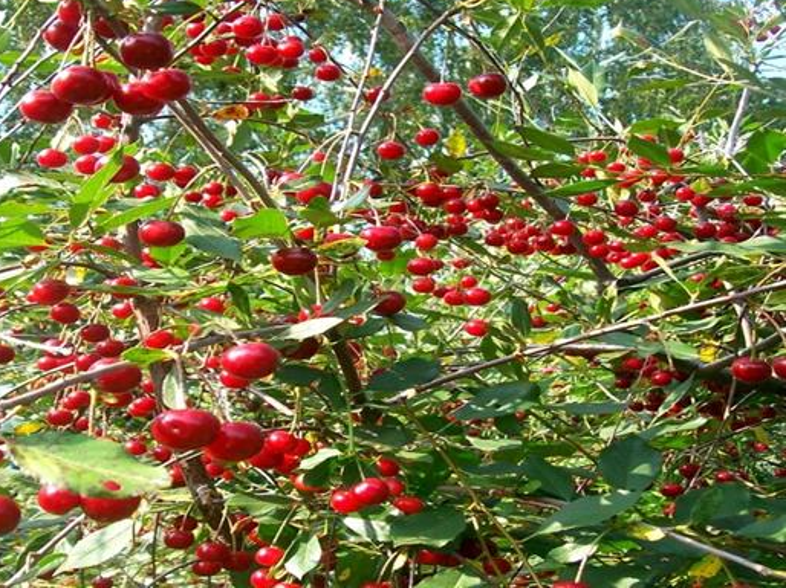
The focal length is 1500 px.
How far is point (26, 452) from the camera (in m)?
0.366
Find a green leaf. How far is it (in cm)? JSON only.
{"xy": [86, 465], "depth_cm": 36.3}
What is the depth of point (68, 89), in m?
0.462
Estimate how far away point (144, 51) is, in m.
0.469
